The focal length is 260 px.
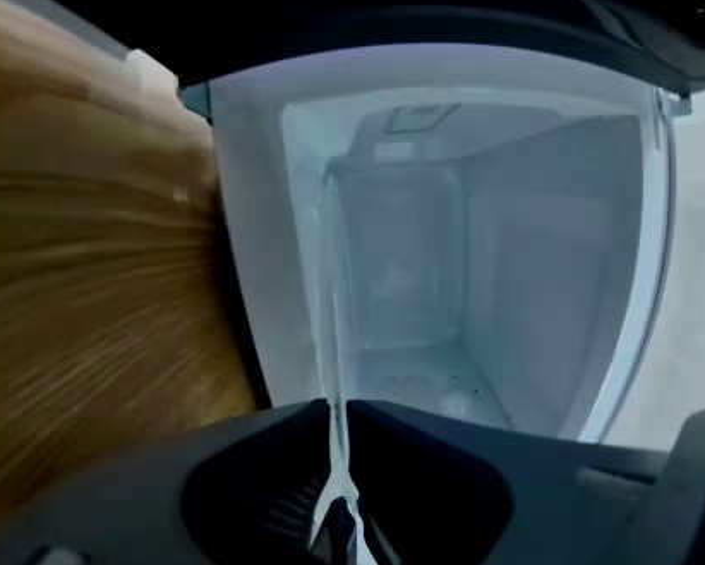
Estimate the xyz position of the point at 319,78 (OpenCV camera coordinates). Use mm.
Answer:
(-11, -76, 80)

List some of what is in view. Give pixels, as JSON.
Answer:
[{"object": "clear glass turntable plate", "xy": [335, 289]}]

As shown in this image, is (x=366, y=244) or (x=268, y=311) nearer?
(x=268, y=311)

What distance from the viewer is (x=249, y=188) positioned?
3.67 inches

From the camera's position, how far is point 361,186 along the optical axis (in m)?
0.34

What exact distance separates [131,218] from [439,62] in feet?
0.40

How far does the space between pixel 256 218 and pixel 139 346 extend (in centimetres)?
6.2

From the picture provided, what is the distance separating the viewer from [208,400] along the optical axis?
0.315ft

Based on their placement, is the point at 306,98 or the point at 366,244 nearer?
the point at 306,98

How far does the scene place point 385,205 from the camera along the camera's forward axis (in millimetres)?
351

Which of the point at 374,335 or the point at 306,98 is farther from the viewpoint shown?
the point at 374,335

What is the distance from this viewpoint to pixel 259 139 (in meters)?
0.09

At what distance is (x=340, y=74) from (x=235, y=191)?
60 millimetres

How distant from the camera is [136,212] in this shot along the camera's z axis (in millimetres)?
70

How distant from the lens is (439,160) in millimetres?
321

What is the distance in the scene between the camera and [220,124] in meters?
0.08

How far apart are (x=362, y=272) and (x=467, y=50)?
0.31m

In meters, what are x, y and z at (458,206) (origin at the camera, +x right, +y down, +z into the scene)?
(0.151, -0.106, 0.344)
